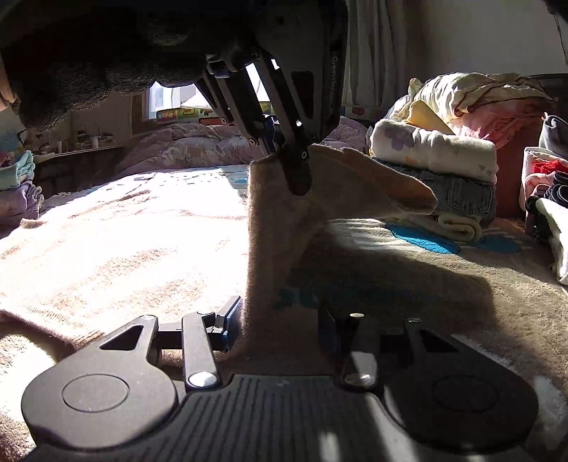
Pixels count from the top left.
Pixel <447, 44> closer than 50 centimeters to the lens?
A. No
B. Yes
A. No
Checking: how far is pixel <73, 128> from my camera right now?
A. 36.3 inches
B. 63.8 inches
B. 63.8 inches
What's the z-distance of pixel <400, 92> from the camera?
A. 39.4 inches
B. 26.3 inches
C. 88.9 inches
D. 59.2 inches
D. 59.2 inches
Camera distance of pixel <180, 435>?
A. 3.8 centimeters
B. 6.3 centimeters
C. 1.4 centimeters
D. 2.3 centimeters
A. 3.8 centimeters
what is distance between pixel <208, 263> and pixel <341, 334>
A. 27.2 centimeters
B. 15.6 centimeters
B. 15.6 centimeters
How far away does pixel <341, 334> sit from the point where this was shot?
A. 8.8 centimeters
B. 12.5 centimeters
A. 8.8 centimeters
